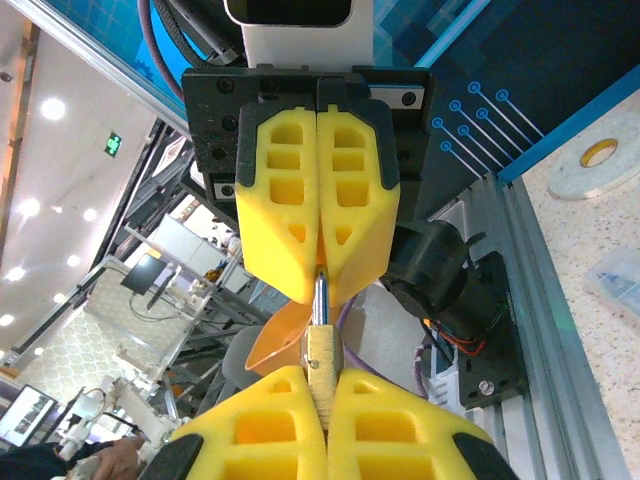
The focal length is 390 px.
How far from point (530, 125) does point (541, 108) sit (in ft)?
0.092

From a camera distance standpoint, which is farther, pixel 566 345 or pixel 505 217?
pixel 505 217

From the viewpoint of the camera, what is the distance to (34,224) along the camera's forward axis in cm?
426.7

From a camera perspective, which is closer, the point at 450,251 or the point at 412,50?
the point at 450,251

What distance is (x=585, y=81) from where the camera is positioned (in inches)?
21.66

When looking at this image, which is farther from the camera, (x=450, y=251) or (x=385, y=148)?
(x=450, y=251)

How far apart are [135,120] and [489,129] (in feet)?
13.981

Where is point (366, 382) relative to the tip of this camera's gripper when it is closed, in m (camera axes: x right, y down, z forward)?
(0.008, -0.006, -0.011)

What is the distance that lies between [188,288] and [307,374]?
3756 mm

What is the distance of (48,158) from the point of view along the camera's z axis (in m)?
3.986

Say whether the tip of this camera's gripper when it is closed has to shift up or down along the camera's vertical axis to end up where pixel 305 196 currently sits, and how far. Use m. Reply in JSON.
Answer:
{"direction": "up", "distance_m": 0.048}

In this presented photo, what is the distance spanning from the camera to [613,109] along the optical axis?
0.490 metres

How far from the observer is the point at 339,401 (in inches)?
2.87

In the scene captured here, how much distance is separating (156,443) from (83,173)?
3958 mm

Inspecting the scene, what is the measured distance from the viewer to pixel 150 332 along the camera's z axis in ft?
11.021

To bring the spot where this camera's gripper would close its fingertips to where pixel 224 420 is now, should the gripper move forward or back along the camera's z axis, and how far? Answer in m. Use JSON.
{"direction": "back", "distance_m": 0.026}

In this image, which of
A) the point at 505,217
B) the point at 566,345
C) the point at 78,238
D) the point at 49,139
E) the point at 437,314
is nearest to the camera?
the point at 566,345

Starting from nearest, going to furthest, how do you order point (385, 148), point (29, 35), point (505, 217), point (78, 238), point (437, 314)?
point (385, 148), point (437, 314), point (505, 217), point (29, 35), point (78, 238)

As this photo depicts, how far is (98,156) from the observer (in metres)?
3.918

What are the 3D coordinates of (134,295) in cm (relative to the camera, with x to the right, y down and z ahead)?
(-165.4, 45.5, 344.6)

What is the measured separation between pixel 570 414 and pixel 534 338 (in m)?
0.085

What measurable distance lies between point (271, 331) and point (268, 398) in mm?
864

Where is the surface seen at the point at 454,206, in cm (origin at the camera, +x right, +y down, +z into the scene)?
(23.3, -6.6, 68.4)

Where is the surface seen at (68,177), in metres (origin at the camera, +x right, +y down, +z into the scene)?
(-2.654, -0.699, 4.068)

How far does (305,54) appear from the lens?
14.9 cm

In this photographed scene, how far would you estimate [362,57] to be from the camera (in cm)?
15.5

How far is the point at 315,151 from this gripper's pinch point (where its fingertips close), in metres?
0.070
